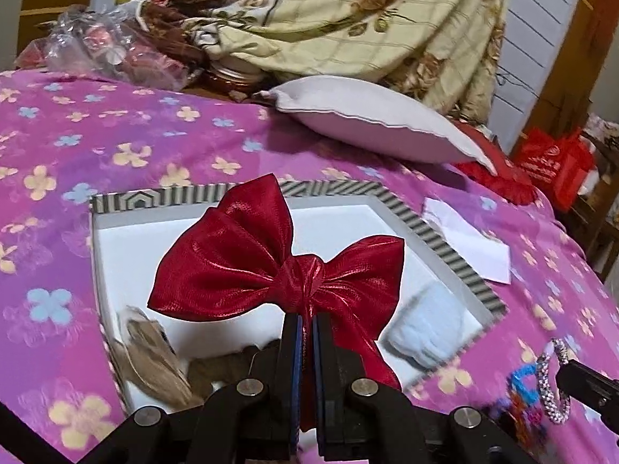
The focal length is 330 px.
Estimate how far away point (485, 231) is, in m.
0.510
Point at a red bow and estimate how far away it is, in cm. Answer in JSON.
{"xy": [232, 263], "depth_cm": 12.2}
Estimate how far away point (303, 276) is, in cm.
12.6
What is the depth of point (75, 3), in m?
0.681
